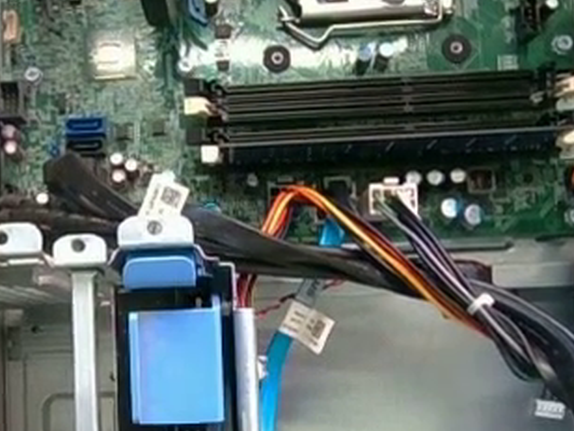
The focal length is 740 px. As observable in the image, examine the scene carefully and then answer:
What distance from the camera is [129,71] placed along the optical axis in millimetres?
321

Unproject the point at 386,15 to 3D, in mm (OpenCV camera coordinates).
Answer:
(40, -83, 333)

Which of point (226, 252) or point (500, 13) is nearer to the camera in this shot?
point (226, 252)

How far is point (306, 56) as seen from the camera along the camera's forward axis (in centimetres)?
33.0

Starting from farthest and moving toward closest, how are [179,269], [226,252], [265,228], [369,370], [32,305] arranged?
[369,370] → [32,305] → [265,228] → [226,252] → [179,269]

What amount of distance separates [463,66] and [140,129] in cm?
13.8

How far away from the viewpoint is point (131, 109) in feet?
1.045

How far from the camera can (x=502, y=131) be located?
300 millimetres

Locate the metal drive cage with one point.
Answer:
[12,295]

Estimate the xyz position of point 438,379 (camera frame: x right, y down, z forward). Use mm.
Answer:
(66, 72, 329)

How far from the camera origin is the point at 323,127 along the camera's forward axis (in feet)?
1.040

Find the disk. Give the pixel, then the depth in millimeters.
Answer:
(179, 379), 165 millimeters

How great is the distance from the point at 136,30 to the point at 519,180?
17.4 centimetres

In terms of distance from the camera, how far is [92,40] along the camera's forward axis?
1.059 feet

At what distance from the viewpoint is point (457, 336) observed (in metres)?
0.333

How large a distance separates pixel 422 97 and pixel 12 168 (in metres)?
0.175

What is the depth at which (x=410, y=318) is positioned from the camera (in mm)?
332

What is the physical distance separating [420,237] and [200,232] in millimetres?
80
